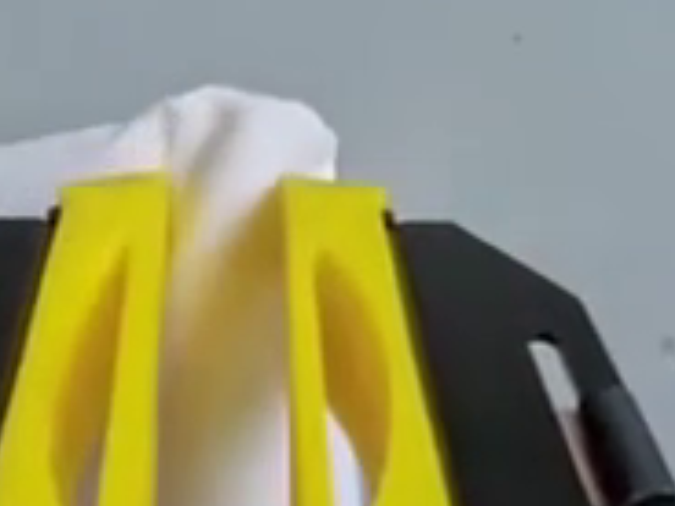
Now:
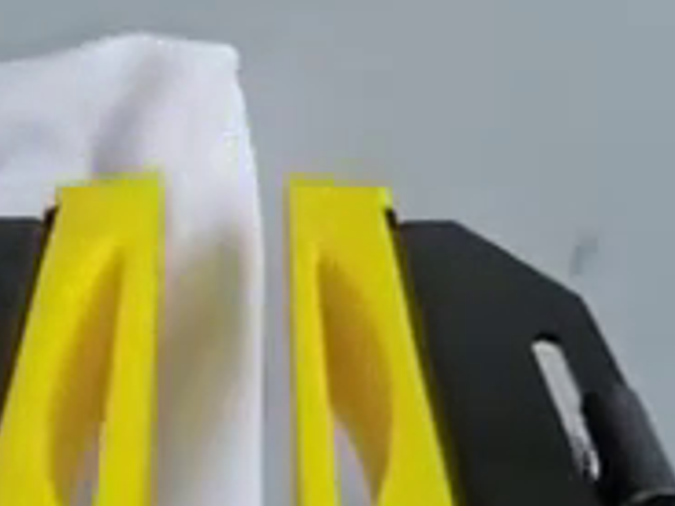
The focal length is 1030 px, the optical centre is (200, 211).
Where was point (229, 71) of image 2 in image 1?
[314, 131]
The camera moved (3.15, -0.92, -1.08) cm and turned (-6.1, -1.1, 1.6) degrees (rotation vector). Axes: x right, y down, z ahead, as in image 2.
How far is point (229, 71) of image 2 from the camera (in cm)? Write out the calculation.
Same point in image 1: (314, 131)
Lens distortion: small
With the camera's turn undone = (314, 131) rotated by (6.1, 1.1, -1.6) degrees = (332, 16)
Parallax in x = 332 - 229 = 103 px
Pixels from centre = 332 - 200 = 132 px
Depth = (focal length * move right - pixels from centre * move ahead) / parallax = (1030 * 3.15 - 132 * (-1.08)) / 103 = (3244.5 - (-142.56)) / 103 = 3387.06 / 103 = 32.9 cm
